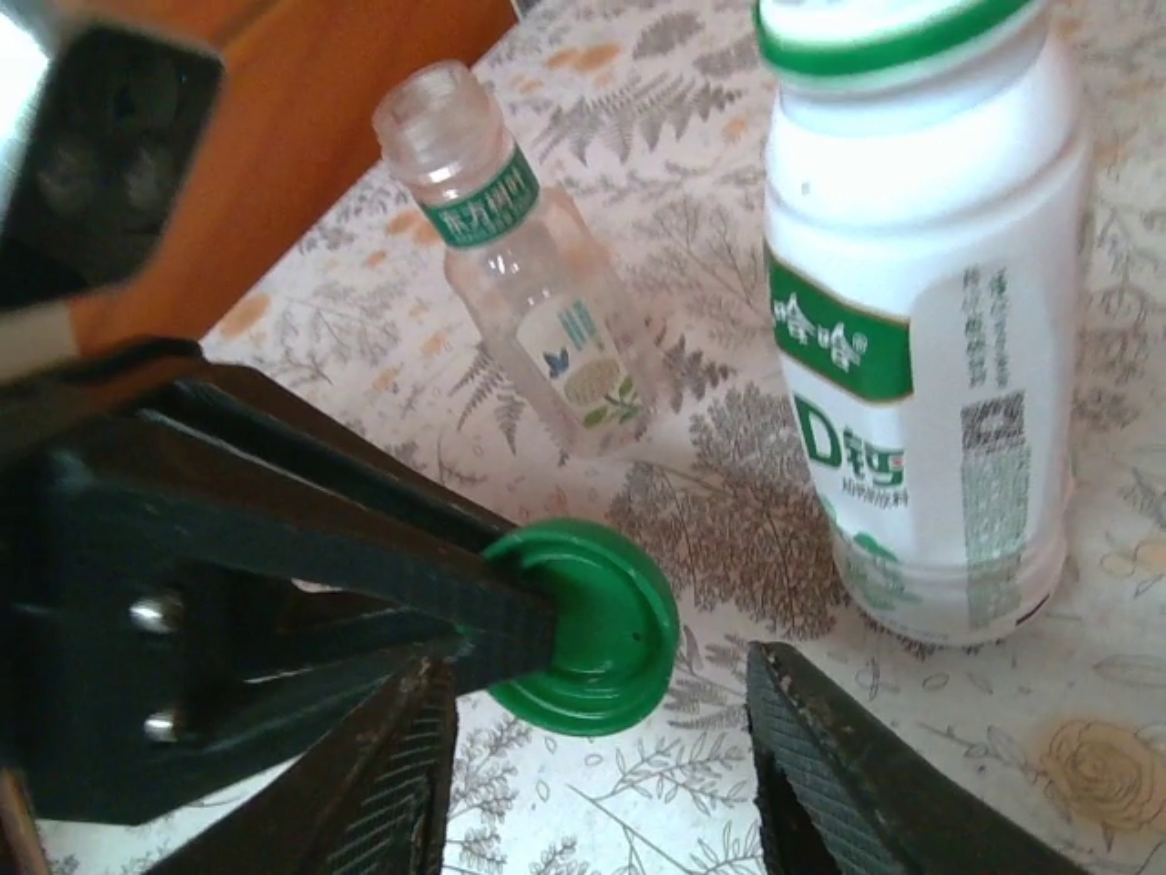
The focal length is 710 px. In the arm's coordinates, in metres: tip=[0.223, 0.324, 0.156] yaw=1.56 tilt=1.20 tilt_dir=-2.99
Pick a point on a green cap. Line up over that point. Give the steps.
Green cap: pixel (616, 633)
Going straight down, the gripper lands at: (802, 865)
Error right in the image ≈ -0.009 m
Error up in the image ≈ 0.022 m
Image right, in the arm's axes = (cos(yaw), sin(yaw)) = (cos(1.56), sin(1.56)) = (0.011, 1.000)
Image up, in the arm's axes = (-sin(yaw), cos(yaw)) = (-1.000, 0.011)
Move = error right × image right + error up × image up = -0.009 × (0.011, 1.000) + 0.022 × (-1.000, 0.011) = (-0.022, -0.009) m
New position = tip + move = (0.223, 0.324) + (-0.022, -0.009) = (0.201, 0.315) m
Distance to move = √((-0.022)² + (-0.009)²) = 0.024 m
Lined up already (within 0.02 m)? 0.024 ≥ 0.02, so no
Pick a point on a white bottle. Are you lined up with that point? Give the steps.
White bottle: pixel (930, 154)
Going straight down, the gripper lands at: (802, 865)
Error right in the image ≈ 0.060 m
Error up in the image ≈ 0.059 m
Image right, in the arm's axes = (cos(yaw), sin(yaw)) = (cos(1.56), sin(1.56)) = (0.011, 1.000)
Image up, in the arm's axes = (-sin(yaw), cos(yaw)) = (-1.000, 0.011)
Move = error right × image right + error up × image up = 0.060 × (0.011, 1.000) + 0.059 × (-1.000, 0.011) = (-0.058, 0.061) m
New position = tip + move = (0.223, 0.324) + (-0.058, 0.061) = (0.165, 0.385) m
Distance to move = √((-0.058)² + 0.061²) = 0.084 m
Lined up (within 0.02 m)? 0.084 ≥ 0.02, so no
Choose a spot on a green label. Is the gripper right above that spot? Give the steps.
Green label: pixel (476, 219)
Going straight down, the gripper lands at: (802, 865)
Error right in the image ≈ -0.050 m
Error up in the image ≈ 0.169 m
Image right, in the arm's axes = (cos(yaw), sin(yaw)) = (cos(1.56), sin(1.56)) = (0.011, 1.000)
Image up, in the arm's axes = (-sin(yaw), cos(yaw)) = (-1.000, 0.011)
Move = error right × image right + error up × image up = -0.050 × (0.011, 1.000) + 0.169 × (-1.000, 0.011) = (-0.170, -0.048) m
New position = tip + move = (0.223, 0.324) + (-0.170, -0.048) = (0.053, 0.276) m
Distance to move = √((-0.170)² + (-0.048)²) = 0.177 m
Lined up (within 0.02 m)? 0.177 ≥ 0.02, so no
